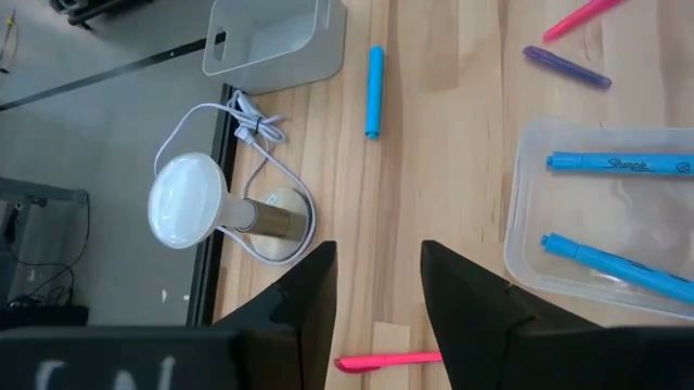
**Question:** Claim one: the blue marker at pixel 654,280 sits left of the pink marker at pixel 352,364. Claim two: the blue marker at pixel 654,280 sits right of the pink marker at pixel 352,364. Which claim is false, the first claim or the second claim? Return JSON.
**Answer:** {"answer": "the first claim"}

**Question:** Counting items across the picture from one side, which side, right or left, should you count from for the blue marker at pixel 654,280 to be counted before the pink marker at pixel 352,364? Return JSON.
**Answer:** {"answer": "right"}

